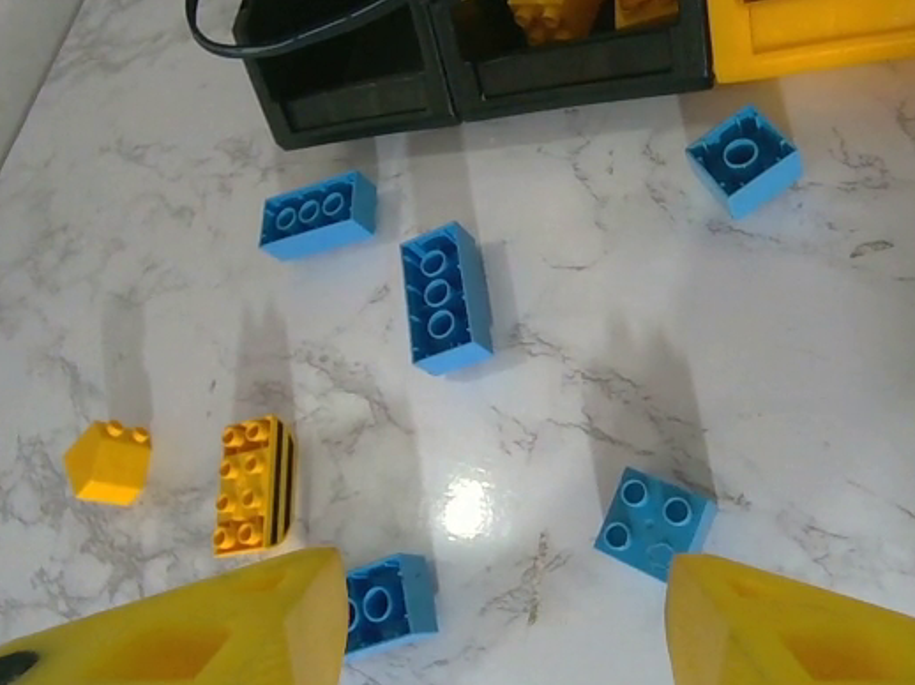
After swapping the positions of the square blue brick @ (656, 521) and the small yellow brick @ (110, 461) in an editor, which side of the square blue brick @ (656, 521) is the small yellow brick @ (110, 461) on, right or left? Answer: right
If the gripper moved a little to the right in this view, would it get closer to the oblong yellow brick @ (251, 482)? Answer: no
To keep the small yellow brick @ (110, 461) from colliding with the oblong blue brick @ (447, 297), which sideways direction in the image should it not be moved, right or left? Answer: right
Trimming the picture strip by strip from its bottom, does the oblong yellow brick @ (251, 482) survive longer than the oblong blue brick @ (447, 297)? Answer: no
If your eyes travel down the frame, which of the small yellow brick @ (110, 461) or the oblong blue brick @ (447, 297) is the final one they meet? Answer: the small yellow brick
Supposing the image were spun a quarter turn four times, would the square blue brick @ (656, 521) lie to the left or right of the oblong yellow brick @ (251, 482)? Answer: right
